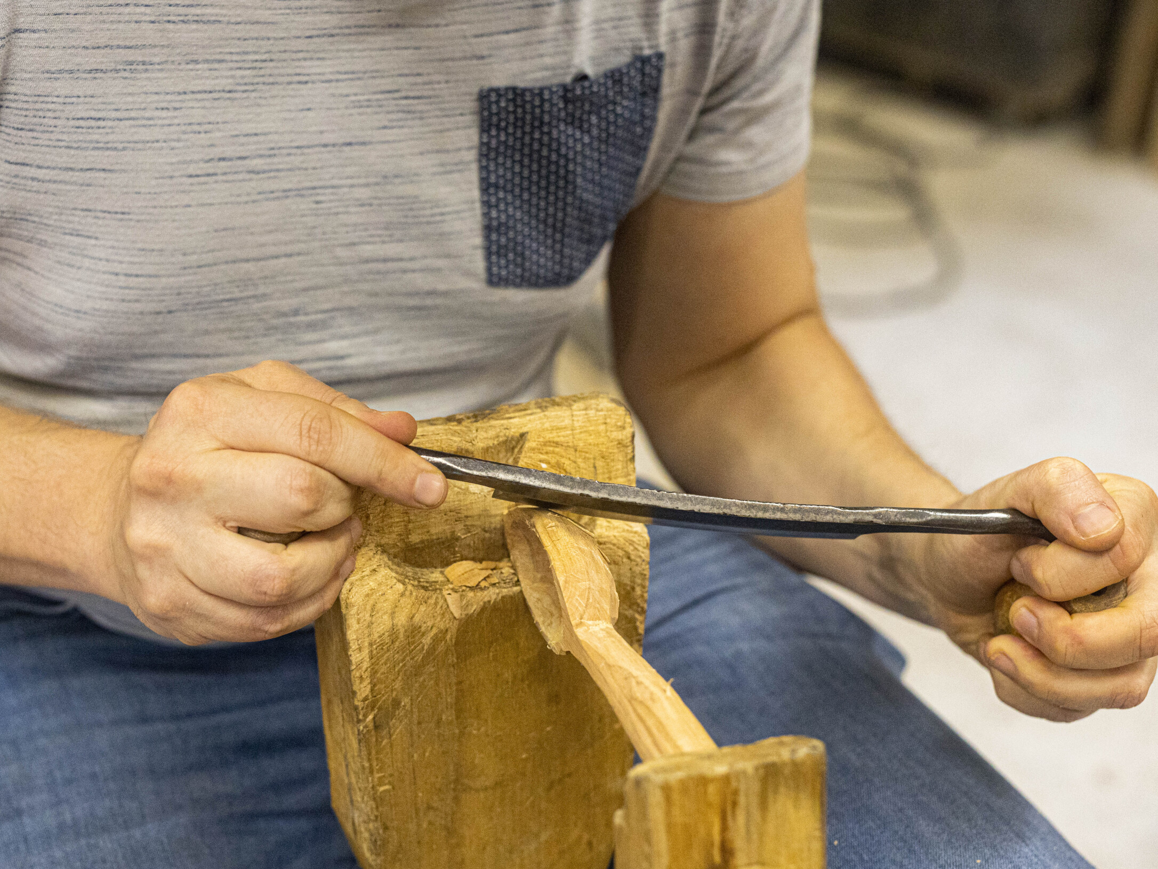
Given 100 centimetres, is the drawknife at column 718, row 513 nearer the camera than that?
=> Yes.
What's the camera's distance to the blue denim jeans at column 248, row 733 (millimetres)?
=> Somewhere near 691 millimetres.
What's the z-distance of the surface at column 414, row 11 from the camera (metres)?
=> About 0.645 metres.
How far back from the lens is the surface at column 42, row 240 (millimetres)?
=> That's 634 millimetres.
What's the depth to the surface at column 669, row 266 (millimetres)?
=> It's roughly 790 millimetres from the lens.
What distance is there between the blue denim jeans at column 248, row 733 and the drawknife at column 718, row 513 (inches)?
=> roughly 9.5 inches
